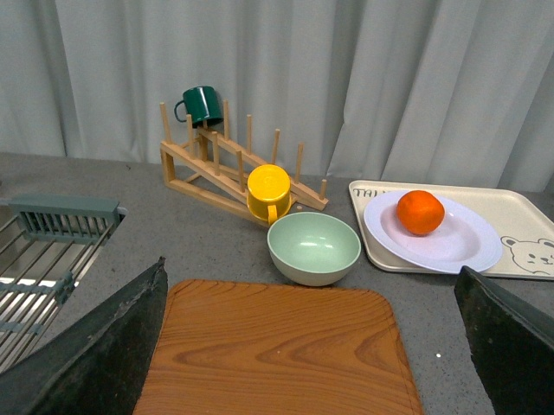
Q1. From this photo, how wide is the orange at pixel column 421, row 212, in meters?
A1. 0.077

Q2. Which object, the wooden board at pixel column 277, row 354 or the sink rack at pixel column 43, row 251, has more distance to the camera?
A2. sink rack

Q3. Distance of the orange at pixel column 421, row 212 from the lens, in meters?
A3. 0.579

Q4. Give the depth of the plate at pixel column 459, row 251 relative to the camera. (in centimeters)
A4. 59.3

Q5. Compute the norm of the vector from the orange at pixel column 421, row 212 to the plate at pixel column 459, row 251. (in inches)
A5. 3.9

